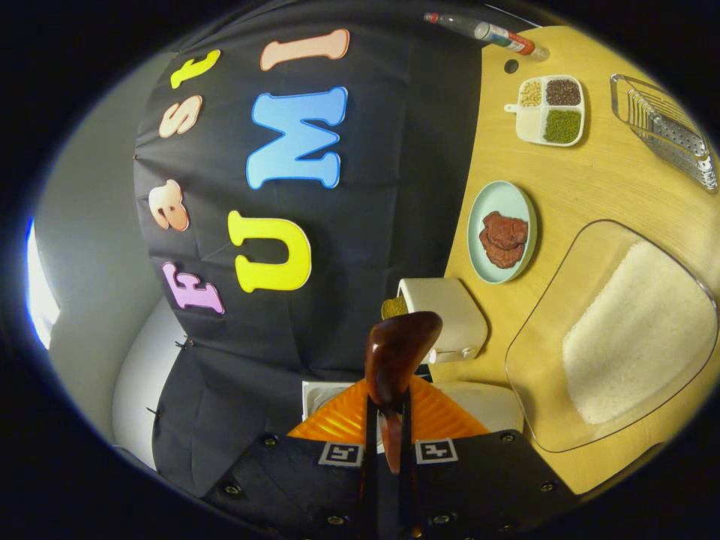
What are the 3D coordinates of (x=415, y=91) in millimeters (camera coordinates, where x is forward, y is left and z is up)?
(488, -135, 575)

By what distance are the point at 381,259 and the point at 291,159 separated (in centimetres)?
47.6

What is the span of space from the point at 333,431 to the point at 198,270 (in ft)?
3.439

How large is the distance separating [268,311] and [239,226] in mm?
422

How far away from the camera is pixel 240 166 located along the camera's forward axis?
0.654 m

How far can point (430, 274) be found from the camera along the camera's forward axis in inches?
33.27

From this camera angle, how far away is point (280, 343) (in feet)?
3.486

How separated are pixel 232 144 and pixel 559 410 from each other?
1.082 meters

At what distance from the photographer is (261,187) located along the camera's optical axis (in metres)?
0.695

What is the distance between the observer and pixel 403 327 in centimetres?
9.2

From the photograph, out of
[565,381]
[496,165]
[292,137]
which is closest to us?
[565,381]

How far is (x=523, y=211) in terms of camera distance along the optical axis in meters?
0.343

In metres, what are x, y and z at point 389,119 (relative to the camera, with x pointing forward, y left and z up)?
(0.556, -0.069, 0.482)

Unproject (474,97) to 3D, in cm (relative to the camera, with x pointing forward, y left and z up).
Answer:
(46.5, -30.7, 57.6)

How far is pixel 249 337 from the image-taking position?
3.471ft

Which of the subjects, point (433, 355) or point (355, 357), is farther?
point (355, 357)

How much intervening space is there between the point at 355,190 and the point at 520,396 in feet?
2.374

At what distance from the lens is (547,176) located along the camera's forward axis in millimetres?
273

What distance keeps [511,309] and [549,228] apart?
0.193 metres

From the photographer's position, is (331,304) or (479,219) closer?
(479,219)

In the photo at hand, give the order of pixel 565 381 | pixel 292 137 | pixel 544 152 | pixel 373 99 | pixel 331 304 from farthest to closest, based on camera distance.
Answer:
pixel 331 304, pixel 292 137, pixel 373 99, pixel 544 152, pixel 565 381

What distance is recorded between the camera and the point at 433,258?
805 millimetres

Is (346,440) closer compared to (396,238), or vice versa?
(346,440)
